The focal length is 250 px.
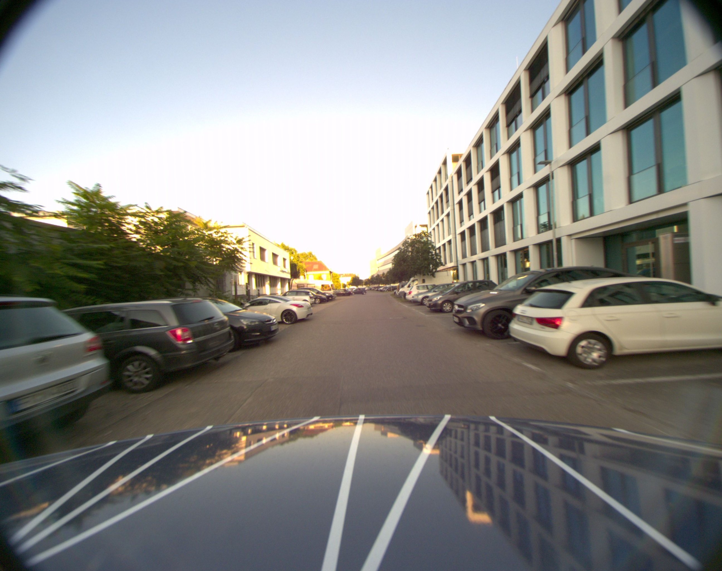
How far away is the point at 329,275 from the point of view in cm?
6375

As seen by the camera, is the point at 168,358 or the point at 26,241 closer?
the point at 168,358

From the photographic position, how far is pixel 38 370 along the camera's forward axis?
235cm

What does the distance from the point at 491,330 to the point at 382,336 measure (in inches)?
132

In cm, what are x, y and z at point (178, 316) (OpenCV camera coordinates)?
(-319, 49, 439)

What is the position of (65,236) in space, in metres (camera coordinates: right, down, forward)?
(-8.20, -1.44, 7.01)

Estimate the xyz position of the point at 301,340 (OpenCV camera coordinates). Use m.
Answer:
(-2.00, 1.69, 8.32)

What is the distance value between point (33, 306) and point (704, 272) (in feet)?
53.5

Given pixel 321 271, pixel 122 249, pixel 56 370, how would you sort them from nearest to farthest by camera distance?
pixel 56 370 < pixel 122 249 < pixel 321 271

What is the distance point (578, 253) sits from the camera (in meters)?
12.0

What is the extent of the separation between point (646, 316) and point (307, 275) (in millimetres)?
62274

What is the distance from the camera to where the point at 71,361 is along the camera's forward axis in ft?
8.79

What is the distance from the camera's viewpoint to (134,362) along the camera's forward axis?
3.95m

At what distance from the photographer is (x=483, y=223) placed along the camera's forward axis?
74.9 ft

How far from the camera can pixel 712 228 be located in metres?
6.92

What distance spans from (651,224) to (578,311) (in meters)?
8.01

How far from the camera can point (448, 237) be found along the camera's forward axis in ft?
107

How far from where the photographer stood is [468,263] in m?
25.8

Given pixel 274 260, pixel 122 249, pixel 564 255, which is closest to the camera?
pixel 122 249

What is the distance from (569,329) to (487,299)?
2935mm

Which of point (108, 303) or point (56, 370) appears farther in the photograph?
point (108, 303)

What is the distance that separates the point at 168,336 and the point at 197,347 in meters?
0.45
